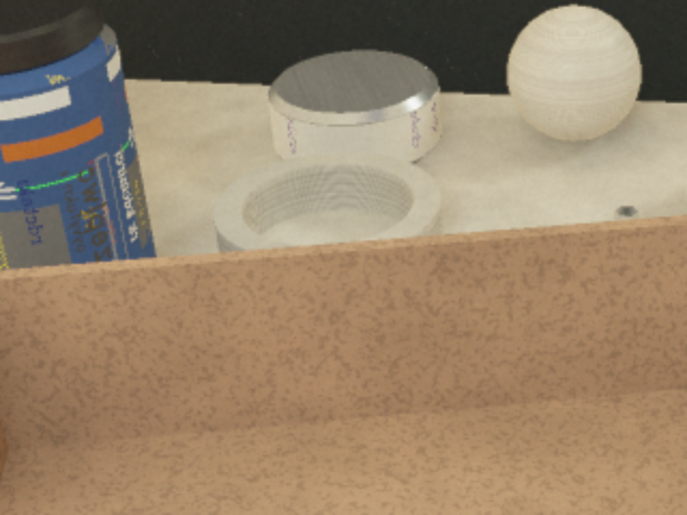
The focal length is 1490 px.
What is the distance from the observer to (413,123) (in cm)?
72.6

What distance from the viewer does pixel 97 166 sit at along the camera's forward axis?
0.58 meters

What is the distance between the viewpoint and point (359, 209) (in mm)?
705

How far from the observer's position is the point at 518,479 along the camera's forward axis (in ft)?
1.69

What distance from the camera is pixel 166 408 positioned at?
0.55 m

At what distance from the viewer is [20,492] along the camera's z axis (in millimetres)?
538

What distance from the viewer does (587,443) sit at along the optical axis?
0.53 metres
